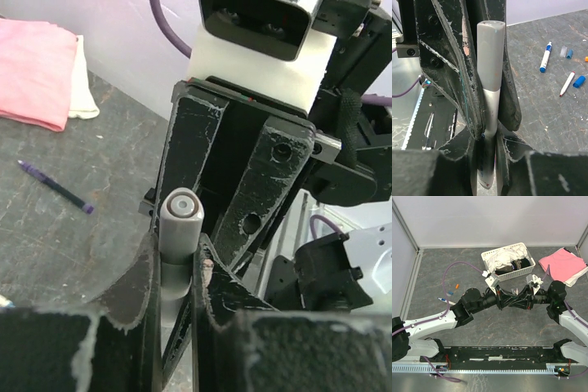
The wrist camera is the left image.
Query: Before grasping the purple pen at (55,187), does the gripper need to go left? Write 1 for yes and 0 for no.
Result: 1
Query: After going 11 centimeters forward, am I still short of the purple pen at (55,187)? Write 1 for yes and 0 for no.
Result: 1
